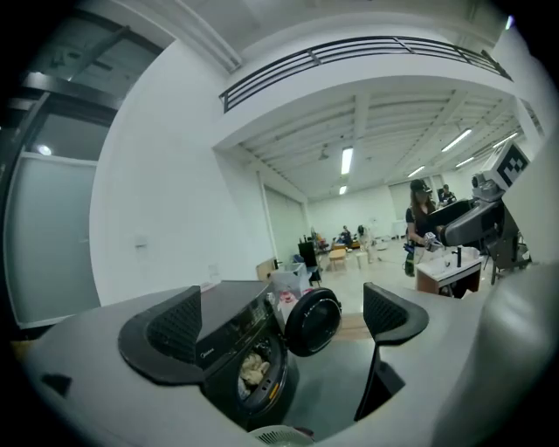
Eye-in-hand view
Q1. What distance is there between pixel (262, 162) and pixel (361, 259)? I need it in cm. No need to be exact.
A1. My estimate is 350 cm.

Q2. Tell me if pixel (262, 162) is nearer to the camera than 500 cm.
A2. Yes

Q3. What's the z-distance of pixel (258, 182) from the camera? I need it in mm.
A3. About 2573 mm.

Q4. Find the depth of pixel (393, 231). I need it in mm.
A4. The depth is 5062 mm.

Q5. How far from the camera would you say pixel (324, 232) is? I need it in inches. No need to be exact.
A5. That's 224 in.

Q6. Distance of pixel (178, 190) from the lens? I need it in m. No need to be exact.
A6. About 1.05 m.

